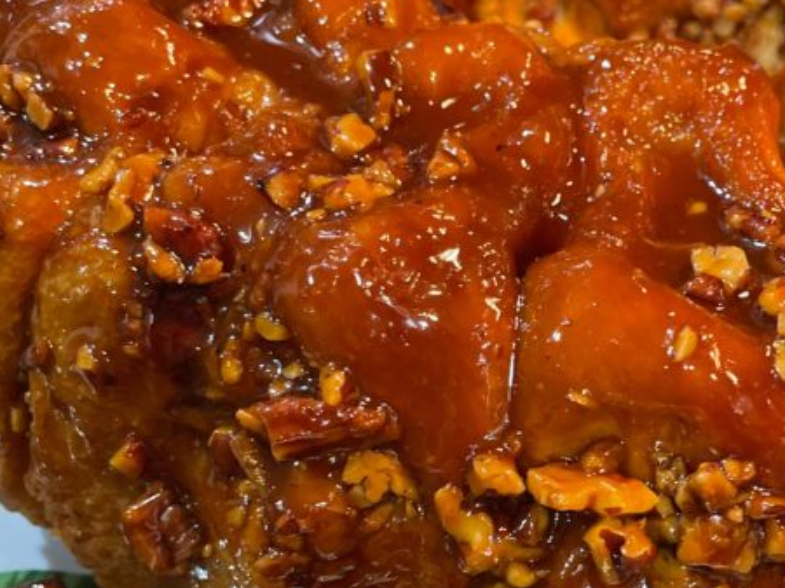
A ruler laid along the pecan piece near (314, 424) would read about 2.3 centimetres.
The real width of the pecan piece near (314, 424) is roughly 0.8 centimetres.
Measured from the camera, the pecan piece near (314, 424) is 30.2 centimetres away.
